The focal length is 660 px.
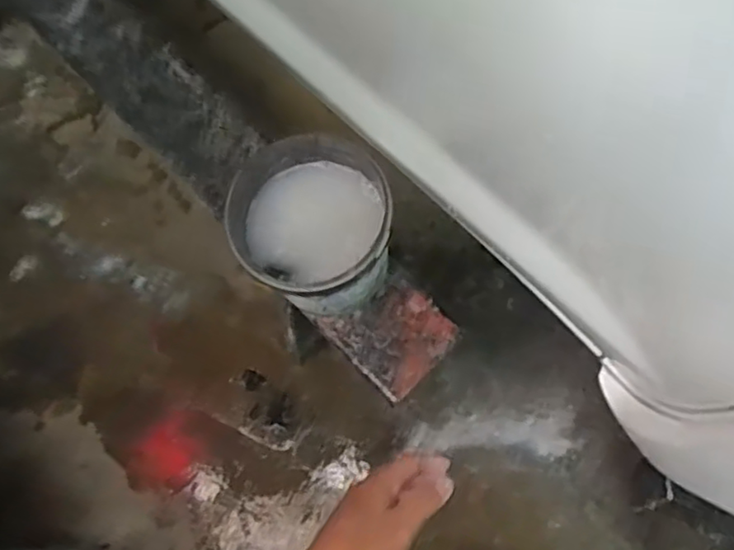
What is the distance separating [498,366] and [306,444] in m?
0.470

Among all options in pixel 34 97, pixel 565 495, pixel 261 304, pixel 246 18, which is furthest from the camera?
pixel 34 97

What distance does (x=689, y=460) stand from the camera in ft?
2.299

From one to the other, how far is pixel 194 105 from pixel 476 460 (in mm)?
921

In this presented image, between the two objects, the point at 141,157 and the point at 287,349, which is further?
the point at 141,157

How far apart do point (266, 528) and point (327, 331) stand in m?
0.583

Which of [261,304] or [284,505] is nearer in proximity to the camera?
[284,505]

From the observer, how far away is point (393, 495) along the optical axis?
506mm

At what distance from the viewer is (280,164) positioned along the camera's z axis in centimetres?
99.9

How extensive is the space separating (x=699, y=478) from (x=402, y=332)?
0.511 m

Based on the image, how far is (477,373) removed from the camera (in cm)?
149.4

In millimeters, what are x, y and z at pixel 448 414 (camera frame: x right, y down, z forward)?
(180, 308, 1452)

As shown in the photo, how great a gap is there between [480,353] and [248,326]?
0.560 metres

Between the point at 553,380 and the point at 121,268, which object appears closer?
the point at 553,380

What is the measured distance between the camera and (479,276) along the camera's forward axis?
1554 millimetres

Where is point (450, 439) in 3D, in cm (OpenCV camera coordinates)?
(18.2, 35.6, 142.2)

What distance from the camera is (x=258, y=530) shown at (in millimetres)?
1433

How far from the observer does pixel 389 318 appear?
109.5 cm

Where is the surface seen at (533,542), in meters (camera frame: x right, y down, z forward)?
(0.346, 0.558, 1.366)

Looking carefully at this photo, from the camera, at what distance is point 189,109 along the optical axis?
1.223m

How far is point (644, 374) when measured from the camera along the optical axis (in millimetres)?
746

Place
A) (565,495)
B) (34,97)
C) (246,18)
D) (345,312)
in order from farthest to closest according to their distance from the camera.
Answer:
(34,97), (565,495), (345,312), (246,18)

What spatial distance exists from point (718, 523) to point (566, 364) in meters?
0.633
